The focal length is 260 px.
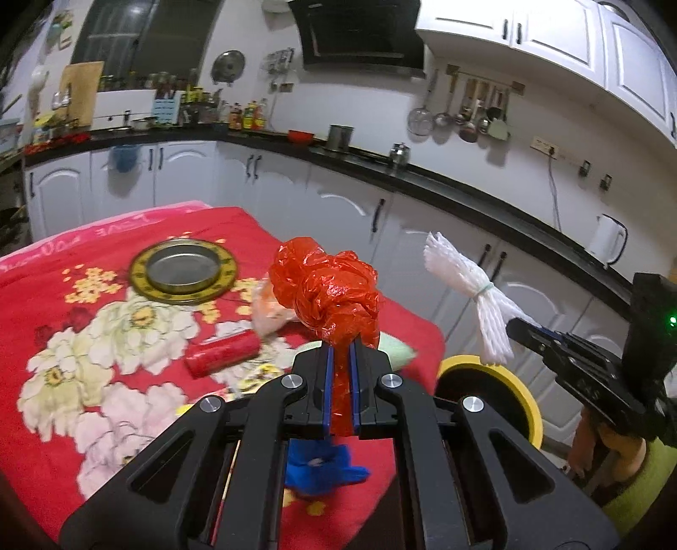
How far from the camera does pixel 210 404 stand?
65 mm

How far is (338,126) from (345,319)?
4.494ft

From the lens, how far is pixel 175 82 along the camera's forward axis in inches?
51.06

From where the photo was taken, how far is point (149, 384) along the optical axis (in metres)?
0.203

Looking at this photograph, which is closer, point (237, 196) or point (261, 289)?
point (261, 289)

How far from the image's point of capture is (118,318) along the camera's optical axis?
245 mm

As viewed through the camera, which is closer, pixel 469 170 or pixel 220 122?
pixel 469 170

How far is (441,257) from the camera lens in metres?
0.239

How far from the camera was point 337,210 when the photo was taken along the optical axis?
1.025 m

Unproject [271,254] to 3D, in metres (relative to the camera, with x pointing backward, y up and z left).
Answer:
(-0.505, 0.030, 0.131)

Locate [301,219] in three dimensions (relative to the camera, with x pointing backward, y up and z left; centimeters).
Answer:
(-115.4, 22.4, 16.5)

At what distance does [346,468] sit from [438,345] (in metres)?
0.287

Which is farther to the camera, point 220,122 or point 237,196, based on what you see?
point 220,122

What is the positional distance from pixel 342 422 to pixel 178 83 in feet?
7.464

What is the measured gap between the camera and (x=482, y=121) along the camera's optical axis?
0.981m

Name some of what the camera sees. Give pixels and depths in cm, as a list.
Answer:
- red paper roll (222, 353): 25.8 cm
- light green scrap (397, 351): 27.6 cm
- blue scrap (321, 465): 17.7 cm
- yellow-rimmed bin (520, 393): 39.3 cm
- pale crumpled wrapper (268, 315): 31.2 cm
- crumpled red plastic bag (328, 291): 13.1 cm

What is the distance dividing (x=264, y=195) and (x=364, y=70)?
101.1 centimetres

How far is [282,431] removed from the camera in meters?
0.061
